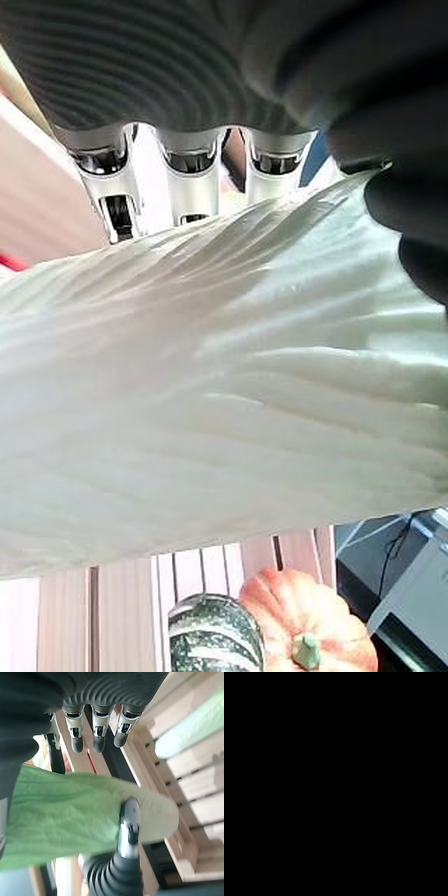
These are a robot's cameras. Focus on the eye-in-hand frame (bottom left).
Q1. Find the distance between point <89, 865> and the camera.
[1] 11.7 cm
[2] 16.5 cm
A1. 2

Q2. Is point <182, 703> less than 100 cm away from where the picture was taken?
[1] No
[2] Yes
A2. 2

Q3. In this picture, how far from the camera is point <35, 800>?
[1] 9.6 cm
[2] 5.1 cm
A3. 1

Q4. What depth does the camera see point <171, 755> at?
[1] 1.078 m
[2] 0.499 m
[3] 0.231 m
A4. 2

